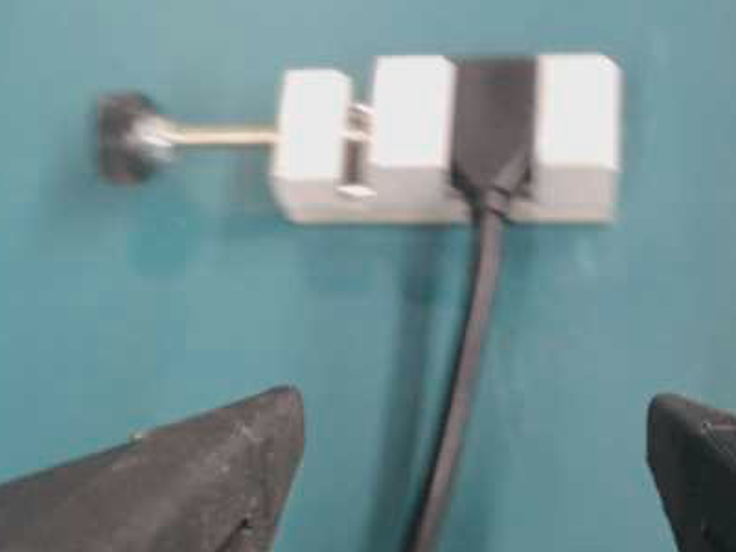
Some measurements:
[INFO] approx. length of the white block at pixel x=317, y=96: 0.03 m
